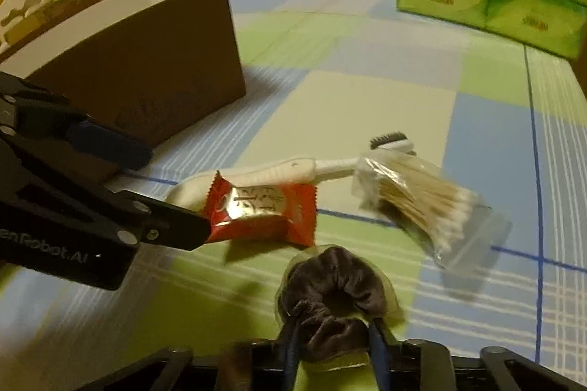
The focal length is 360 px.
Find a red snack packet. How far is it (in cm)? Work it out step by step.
Pixel: (267, 211)
Edge pixels: (205, 207), (316, 211)
Size in pixels = √((316 − 205)² + (211 − 207)²) = 111 px
Real size ≈ 6.7 cm
Distance from the camera = focal length × real size ÷ size in pixels = 360 × 6.7 ÷ 111 = 21.7 cm
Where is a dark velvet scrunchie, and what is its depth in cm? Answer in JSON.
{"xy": [329, 336], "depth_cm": 12.2}
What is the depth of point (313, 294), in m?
0.14
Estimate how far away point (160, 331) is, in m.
0.18
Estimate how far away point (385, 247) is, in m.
0.21
